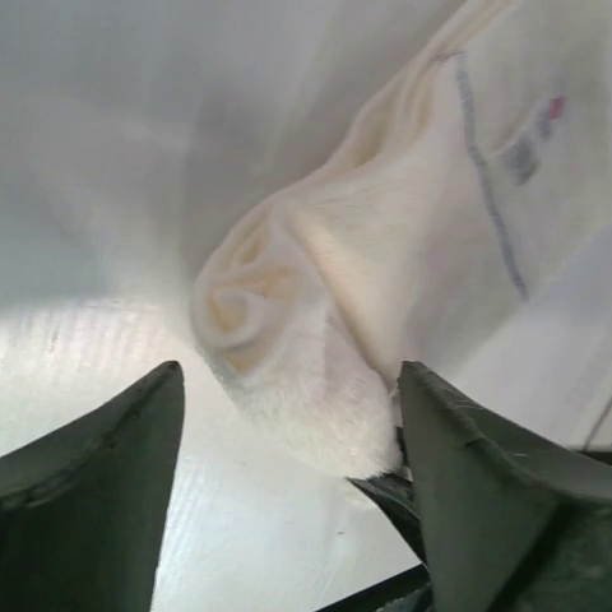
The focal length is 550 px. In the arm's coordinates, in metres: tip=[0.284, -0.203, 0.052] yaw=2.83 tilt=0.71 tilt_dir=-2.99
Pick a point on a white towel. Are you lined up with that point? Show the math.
White towel: at (375, 268)
Going straight down, the gripper lands at: (244, 333)
Error right in the picture ≈ 0.060 m
Error up in the picture ≈ 0.000 m
Picture right, in the arm's axes = (cos(yaw), sin(yaw)) = (cos(2.83), sin(2.83)) = (-0.952, 0.307)
Picture up, in the arm's axes = (-sin(yaw), cos(yaw)) = (-0.307, -0.952)
Move = error right × picture right + error up × picture up = 0.060 × (-0.952, 0.307) + 0.000 × (-0.307, -0.952) = (-0.057, 0.018) m
Target = tip + move = (0.284, -0.203) + (-0.057, 0.018) = (0.227, -0.185) m
Length of the move = √((-0.057)² + 0.018²) = 0.060 m
Lined up (within 0.02 m)? 0.060 ≥ 0.02, so no
